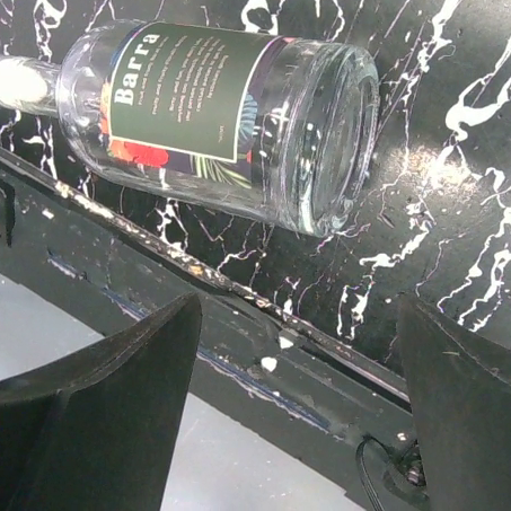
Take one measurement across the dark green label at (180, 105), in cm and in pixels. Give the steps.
Actual span: about 6.0 cm
Endpoints: (170, 151), (200, 27)
Span in pixels = sqrt((200 - 170)^2 + (151 - 27)^2) = 128 px
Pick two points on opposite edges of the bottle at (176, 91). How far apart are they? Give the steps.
Actual span: about 8.1 cm
Endpoints: (159, 194), (187, 26)
Span in pixels = sqrt((187 - 159)^2 + (194 - 26)^2) = 170 px
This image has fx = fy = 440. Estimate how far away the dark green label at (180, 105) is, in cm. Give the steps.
Distance = focal length * actual span / span in pixels = 440 * 6.0 / 128 = 20.6 cm
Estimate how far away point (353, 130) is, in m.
0.220
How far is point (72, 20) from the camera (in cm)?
30.0
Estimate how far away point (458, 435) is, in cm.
9.1
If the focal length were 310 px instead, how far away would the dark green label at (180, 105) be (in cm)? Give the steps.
Distance = focal length * actual span / span in pixels = 310 * 6.0 / 128 = 14.5 cm
